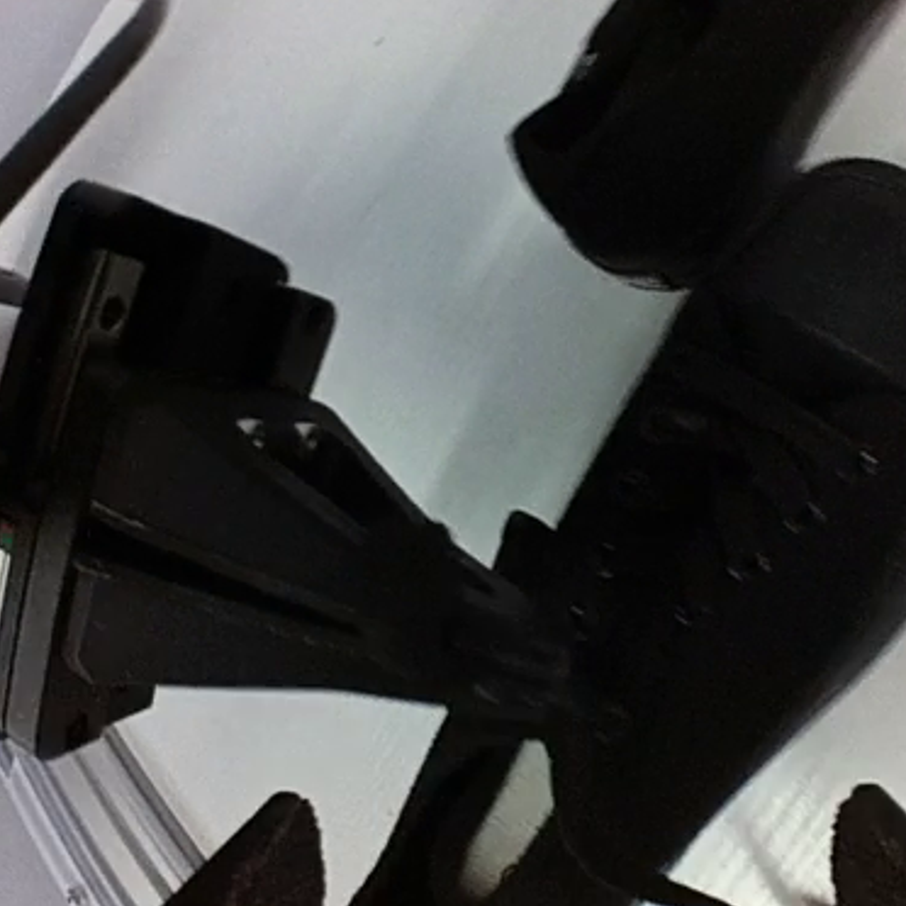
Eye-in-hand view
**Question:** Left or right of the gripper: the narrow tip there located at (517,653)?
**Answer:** That's left.

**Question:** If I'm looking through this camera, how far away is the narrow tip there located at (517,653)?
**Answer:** 0.129 meters or so.

